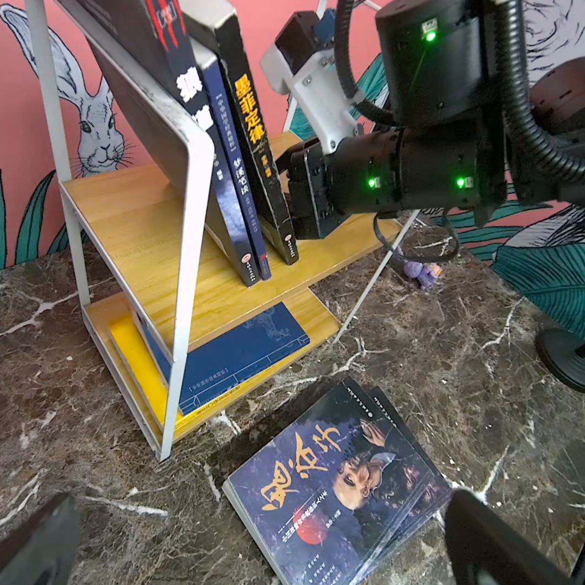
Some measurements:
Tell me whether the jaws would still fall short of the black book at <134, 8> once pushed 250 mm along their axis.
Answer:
no
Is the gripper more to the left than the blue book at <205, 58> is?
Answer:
no
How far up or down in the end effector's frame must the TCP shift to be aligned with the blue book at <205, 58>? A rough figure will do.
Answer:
You'd move 10 cm up.
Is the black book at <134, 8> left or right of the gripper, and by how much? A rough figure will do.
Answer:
It comes to 5 cm left.
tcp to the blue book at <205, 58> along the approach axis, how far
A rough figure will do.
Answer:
Around 12 cm to go.
